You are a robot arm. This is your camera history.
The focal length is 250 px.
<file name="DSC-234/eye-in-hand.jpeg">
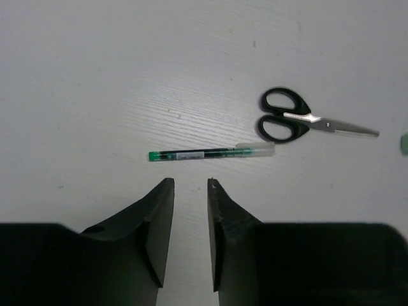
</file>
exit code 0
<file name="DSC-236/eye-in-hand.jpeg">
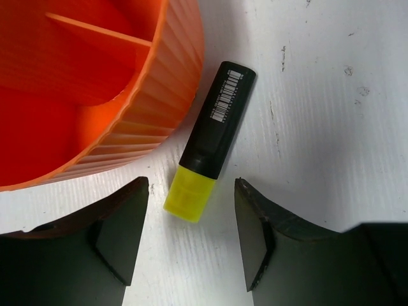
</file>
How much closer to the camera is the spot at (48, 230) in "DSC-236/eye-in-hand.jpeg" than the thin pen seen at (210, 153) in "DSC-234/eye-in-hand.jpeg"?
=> 7.9 inches
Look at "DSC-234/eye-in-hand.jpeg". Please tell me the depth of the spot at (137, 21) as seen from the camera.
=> 10.9 inches
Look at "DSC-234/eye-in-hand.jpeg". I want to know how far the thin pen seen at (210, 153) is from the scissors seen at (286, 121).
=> 3.8 inches
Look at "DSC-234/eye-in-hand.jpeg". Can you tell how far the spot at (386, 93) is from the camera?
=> 12.5 inches
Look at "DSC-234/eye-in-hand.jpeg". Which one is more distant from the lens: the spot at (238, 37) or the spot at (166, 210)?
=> the spot at (238, 37)
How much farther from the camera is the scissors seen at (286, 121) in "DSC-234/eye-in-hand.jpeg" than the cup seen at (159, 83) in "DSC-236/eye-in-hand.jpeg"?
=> 7.5 inches
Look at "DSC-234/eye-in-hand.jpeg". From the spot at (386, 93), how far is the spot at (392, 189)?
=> 4.8 inches
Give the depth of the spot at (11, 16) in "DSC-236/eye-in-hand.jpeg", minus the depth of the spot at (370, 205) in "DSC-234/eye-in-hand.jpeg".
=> -8.8 inches
